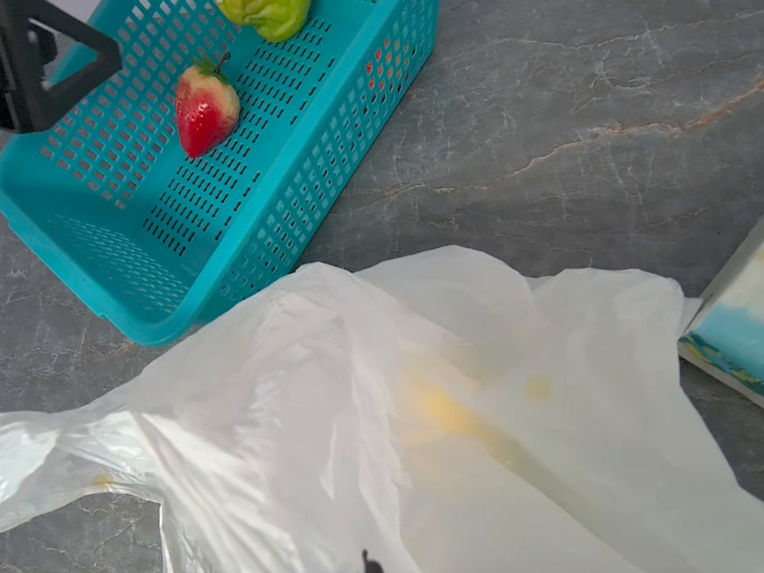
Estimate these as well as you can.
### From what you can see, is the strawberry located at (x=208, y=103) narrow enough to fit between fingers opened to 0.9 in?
no

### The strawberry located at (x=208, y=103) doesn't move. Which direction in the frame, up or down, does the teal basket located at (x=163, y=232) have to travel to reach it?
up

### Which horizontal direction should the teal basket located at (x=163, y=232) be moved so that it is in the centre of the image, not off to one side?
right

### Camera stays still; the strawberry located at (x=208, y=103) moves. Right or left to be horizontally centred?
right

